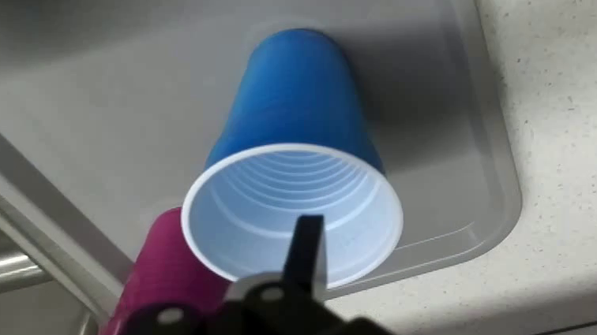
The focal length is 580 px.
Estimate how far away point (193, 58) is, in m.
0.320
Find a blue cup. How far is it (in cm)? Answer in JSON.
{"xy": [238, 210], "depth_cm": 28.2}
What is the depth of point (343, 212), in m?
0.290
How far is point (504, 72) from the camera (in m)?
0.348
